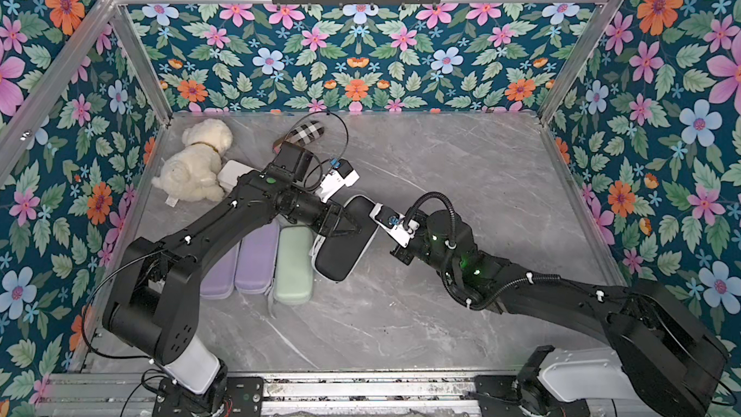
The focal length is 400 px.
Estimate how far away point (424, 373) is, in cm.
79.4
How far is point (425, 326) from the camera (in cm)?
84.0
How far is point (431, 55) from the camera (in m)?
1.108
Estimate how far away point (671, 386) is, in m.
0.419
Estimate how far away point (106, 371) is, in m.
0.796
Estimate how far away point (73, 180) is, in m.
0.869
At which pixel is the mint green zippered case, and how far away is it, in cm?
(294, 282), 86.5 cm
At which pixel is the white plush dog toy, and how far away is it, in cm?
(193, 171), 98.9 cm
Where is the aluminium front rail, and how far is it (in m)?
(70, 398), 0.767 m
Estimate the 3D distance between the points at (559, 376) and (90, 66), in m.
1.094
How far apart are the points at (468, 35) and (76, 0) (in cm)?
94.1
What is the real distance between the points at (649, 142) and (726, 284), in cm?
30.5
